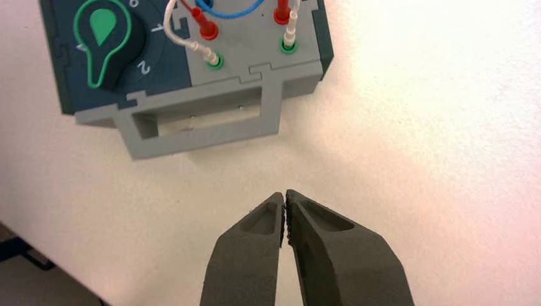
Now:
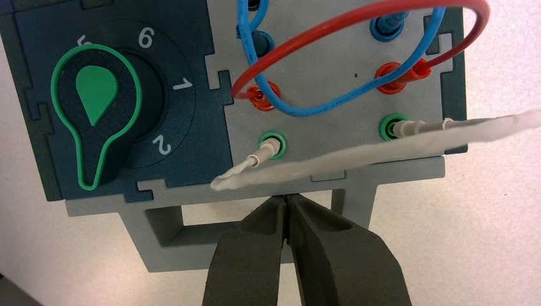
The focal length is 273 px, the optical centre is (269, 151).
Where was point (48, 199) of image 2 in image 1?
[63, 112]
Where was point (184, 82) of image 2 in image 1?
[158, 26]
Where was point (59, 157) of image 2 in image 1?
[72, 81]
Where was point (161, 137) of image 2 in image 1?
[143, 62]
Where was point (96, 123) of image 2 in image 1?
[101, 44]
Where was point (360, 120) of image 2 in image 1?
[267, 41]
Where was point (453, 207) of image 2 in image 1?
[366, 135]
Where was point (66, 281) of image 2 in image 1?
[62, 226]
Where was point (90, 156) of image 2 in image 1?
[97, 65]
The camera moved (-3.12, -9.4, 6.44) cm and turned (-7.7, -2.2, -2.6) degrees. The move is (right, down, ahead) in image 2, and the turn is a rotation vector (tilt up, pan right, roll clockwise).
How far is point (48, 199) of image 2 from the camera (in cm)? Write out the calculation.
In image 1: (63, 112)
Lens distortion: small
Without the rotation = (63, 112) rotated by (7.7, 2.2, 2.6) degrees = (76, 66)
Parallax in y = 66 - 199 = -133 px
Pixels from centre = 66 - 151 = -85 px
Depth = (focal length * move down - pixels from centre * move ahead) / parallax = (273 * (-9.4) - (-85) * 6.44) / (-133) = (-2566.2 - (-547.4)) / (-133) = -2018.8 / (-133) = 15.2 cm
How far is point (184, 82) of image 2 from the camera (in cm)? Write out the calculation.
In image 1: (158, 26)
Lens distortion: small
Without the rotation = (158, 26) rotated by (7.7, 2.2, 2.6) degrees = (169, -24)
Parallax in y = -24 - 82 = -106 px
Pixels from centre = -24 - 151 = -175 px
Depth = (focal length * move down - pixels from centre * move ahead) / parallax = (273 * (-9.4) - (-175) * 6.44) / (-106) = (-2566.2 - (-1127)) / (-106) = -1439.2 / (-106) = 13.6 cm
